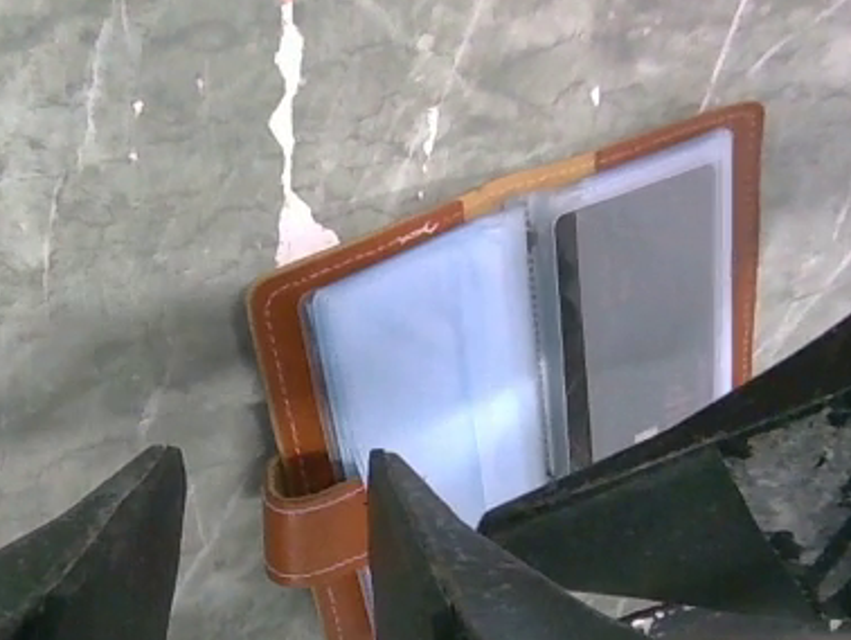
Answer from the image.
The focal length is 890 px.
Prompt: how far ahead along the gripper direction is the card holder at <543, 244>
Use cm.
Response: About 7.5 centimetres.

Prompt: Is the card holder at <543, 244> left or right of the robot hand?
Response: Hmm, right.

